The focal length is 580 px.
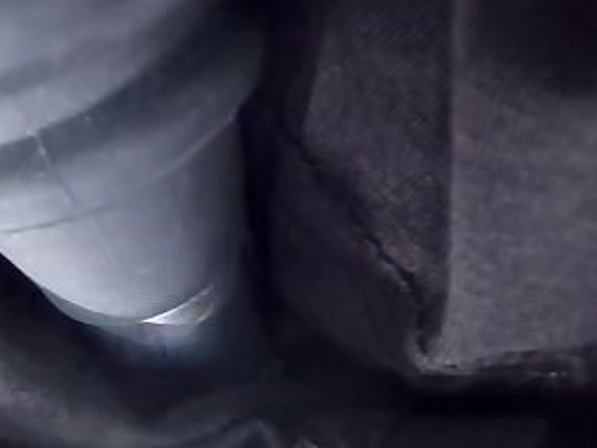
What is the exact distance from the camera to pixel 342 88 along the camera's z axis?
7.1 cm

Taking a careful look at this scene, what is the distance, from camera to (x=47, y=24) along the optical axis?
5.9 cm

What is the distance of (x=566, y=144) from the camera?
0.08 meters

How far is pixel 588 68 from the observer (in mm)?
82

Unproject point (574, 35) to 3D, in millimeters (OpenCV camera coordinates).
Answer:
(35, -24, 82)

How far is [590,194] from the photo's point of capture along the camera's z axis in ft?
0.25

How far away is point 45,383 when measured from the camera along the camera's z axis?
0.07 m

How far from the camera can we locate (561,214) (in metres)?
0.08

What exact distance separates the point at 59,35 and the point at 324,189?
0.04m

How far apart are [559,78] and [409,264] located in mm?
31

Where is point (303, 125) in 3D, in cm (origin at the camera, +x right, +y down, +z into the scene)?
(0.0, -1.2, 7.0)

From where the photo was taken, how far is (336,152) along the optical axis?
0.237 feet

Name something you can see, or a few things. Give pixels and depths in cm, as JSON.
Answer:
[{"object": "bunched black cloth", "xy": [537, 127], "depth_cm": 8.1}]

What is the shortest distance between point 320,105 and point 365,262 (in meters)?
0.02
